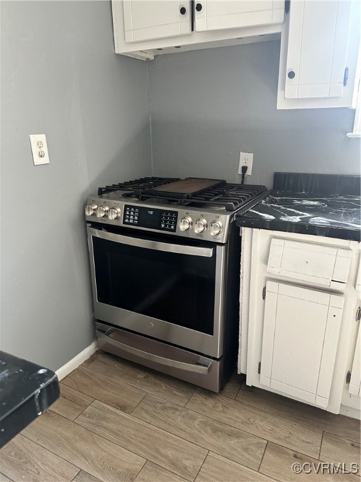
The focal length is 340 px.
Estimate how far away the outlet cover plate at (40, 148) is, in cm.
145.8
